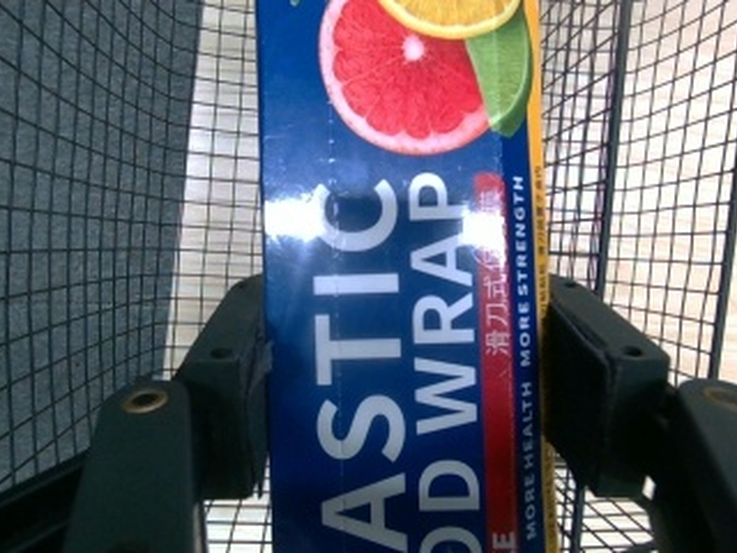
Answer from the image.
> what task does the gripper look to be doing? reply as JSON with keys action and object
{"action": "holding between the jaws, over or in a wire basket", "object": "plastic food wrap box"}
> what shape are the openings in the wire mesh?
They're small and roughly square or rectangular.
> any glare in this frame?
Yes, there are bright reflections on the shiny front of the box.
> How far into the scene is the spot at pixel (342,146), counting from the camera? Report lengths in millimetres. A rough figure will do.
Maybe 84 millimetres.
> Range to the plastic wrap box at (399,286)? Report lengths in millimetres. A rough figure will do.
Depth: 84 millimetres.
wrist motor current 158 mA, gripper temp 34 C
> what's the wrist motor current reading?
The wrist motor current is 158 mA.
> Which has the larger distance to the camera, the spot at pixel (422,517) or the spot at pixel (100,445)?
The spot at pixel (422,517) is further.
